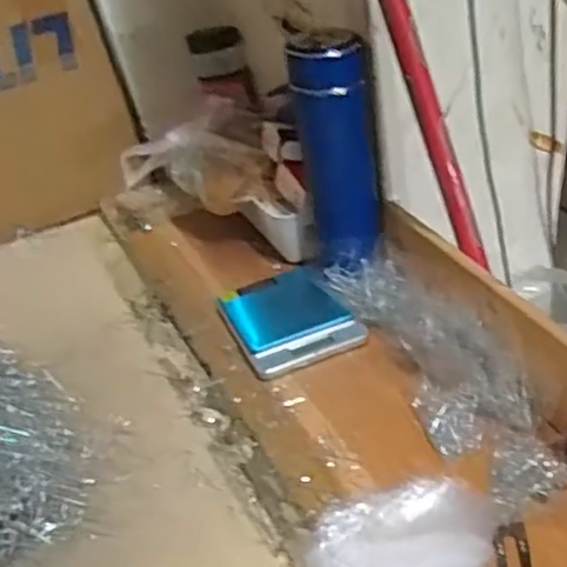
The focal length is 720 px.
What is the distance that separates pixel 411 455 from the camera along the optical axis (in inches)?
20.54

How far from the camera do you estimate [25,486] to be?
1.636 feet

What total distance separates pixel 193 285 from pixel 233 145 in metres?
0.14

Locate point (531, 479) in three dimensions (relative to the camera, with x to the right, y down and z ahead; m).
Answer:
(0.174, 0.138, 0.475)

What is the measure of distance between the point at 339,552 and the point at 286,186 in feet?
1.30

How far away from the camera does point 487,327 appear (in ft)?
1.81

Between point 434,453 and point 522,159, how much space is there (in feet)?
1.20

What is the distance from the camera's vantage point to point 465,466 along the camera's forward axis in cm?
49.8

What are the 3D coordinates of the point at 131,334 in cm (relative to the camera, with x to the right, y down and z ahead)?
(-13.5, 5.3, 71.9)

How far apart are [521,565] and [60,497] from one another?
1.040ft

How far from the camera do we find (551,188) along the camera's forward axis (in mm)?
772

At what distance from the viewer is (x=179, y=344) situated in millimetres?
694

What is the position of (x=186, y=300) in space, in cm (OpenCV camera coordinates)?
(-8.8, 2.2, 75.1)

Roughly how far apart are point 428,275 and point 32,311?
392 mm

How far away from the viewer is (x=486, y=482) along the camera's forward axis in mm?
479

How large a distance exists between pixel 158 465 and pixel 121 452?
1.36 inches

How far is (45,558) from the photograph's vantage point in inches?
20.30

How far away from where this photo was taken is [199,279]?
78.3 centimetres
